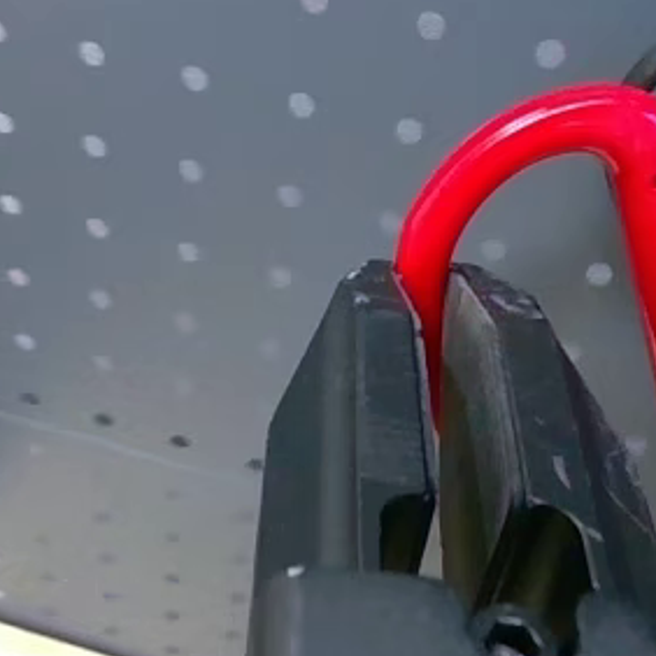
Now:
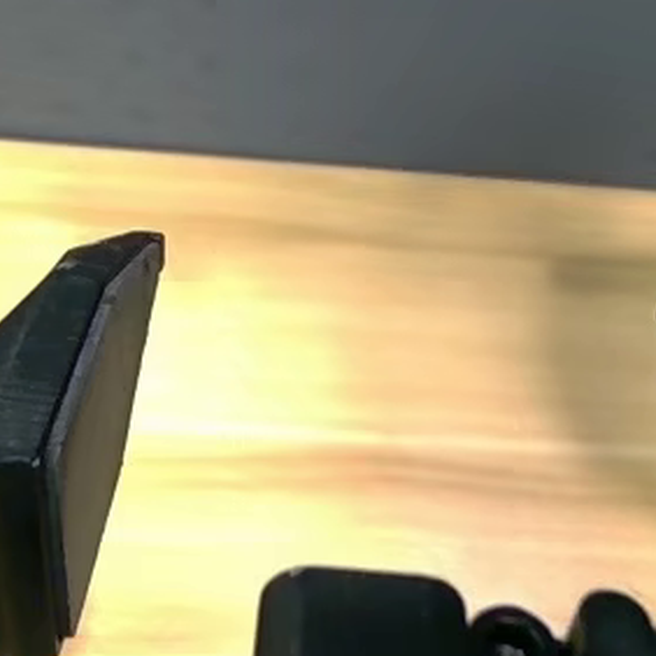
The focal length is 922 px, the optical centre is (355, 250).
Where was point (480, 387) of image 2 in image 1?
out of view
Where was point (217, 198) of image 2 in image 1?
out of view
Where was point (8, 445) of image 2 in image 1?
on the gripper
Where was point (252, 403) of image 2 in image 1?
out of view
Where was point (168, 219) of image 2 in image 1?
out of view
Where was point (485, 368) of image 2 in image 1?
out of view
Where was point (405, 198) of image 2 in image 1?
out of view
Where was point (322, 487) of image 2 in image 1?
out of view
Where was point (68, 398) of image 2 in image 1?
on the gripper
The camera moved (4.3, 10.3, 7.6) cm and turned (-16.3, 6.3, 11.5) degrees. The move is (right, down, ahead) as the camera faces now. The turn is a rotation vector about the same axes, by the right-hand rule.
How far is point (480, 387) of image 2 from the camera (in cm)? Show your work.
Match in image 1: out of view, so can't triangulate
Depth ≈ 26.3 cm
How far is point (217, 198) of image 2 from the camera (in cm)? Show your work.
Match in image 1: out of view, so can't triangulate
Depth ≈ 30.5 cm
